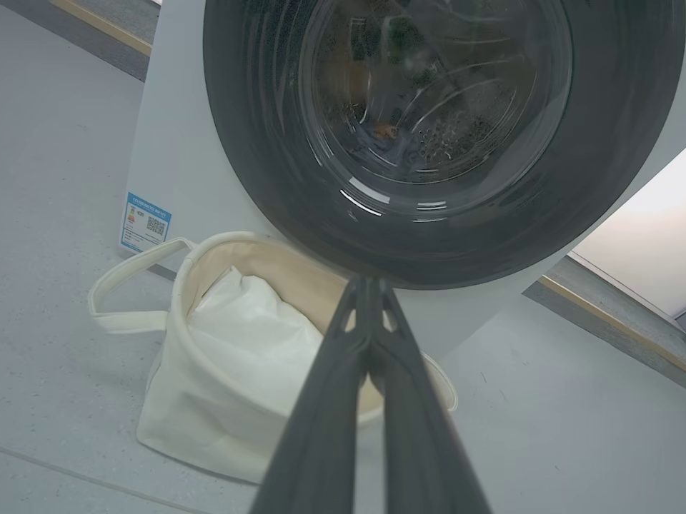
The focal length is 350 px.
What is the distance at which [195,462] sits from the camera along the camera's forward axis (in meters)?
0.433

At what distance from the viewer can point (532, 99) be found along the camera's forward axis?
379 mm

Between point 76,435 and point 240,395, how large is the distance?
276 mm

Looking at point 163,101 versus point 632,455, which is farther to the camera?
point 632,455

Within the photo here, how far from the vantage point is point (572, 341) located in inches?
47.37

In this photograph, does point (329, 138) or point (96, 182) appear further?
point (96, 182)

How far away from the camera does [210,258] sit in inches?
19.63

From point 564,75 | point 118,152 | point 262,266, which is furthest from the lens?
point 118,152

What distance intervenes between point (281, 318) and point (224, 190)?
20.9 centimetres

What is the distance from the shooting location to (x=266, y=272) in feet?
1.861

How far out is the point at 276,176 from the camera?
454mm

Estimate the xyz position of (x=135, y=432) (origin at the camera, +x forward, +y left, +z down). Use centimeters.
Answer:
(47.2, 26.4, 22.5)

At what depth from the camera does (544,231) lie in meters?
0.414

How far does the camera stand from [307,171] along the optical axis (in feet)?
1.505

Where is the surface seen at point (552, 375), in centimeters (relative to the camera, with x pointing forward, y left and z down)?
(100.2, -62.3, 35.7)

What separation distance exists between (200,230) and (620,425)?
1253mm

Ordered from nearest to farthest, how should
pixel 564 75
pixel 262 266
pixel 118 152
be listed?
pixel 564 75 < pixel 262 266 < pixel 118 152

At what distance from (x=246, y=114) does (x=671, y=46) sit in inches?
17.34

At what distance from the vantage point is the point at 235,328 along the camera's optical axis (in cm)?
52.9

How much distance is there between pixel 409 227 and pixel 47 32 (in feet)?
4.349

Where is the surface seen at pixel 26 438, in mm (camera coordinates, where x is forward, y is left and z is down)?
(422, 362, 208)

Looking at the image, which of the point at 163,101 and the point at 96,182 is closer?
the point at 163,101

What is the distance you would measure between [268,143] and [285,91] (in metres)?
0.064
